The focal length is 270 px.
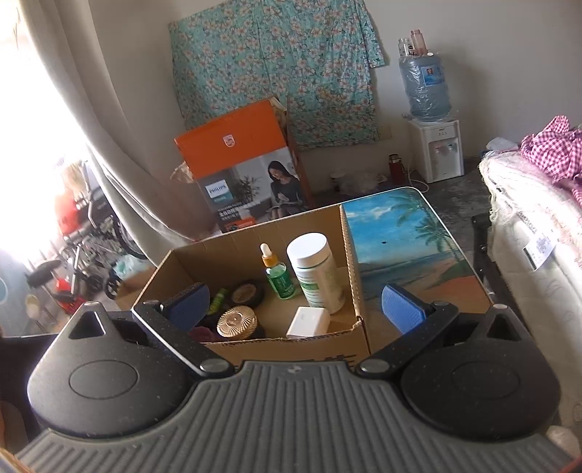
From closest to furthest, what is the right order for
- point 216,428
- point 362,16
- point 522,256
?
point 216,428 < point 522,256 < point 362,16

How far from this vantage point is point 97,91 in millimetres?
1100

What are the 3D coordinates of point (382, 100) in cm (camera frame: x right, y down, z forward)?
(55.4, -78.4, 155.3)

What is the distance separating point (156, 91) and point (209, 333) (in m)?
1.682

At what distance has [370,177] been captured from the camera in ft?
5.705

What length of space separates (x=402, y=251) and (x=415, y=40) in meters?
1.379

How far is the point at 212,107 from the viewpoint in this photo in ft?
5.612

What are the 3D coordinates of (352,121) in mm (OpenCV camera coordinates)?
(369, -655, 1651)

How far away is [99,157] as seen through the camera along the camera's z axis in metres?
1.142

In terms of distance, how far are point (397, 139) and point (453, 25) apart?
3.045 feet

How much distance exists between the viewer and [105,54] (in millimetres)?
1026

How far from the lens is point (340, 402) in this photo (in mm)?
46

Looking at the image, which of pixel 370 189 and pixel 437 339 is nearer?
pixel 437 339

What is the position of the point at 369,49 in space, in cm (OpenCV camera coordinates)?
(45.7, -107.2, 139.6)

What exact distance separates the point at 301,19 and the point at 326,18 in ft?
0.496

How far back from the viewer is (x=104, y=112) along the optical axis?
1.161m

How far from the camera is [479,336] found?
6.1 centimetres

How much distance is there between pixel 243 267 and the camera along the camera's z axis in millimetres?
484

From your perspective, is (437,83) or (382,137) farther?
(382,137)

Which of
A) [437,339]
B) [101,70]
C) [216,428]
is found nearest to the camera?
[216,428]

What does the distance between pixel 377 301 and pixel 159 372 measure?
0.363 meters

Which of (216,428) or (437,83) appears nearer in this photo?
(216,428)

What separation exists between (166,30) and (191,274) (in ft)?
6.162
